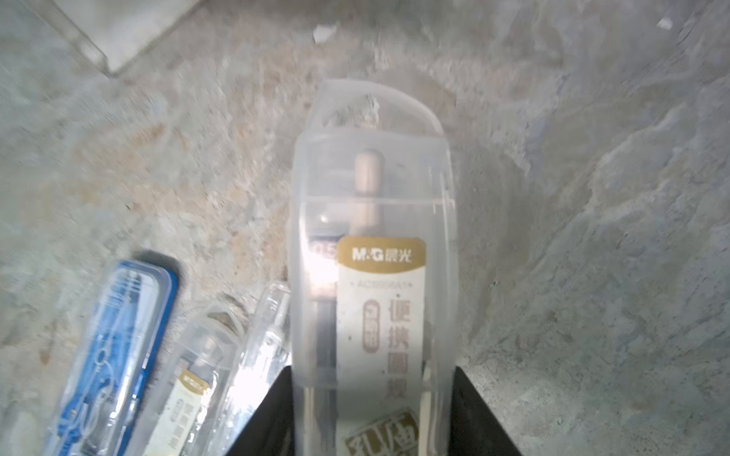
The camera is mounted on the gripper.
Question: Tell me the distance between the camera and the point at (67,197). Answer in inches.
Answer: 9.7 inches from the camera.

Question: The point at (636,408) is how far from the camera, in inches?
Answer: I'd say 6.7 inches.

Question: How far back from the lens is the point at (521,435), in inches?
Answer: It's 6.9 inches away.

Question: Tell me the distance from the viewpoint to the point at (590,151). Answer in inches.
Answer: Close to 7.6 inches.

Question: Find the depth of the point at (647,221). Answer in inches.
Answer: The depth is 7.2 inches.

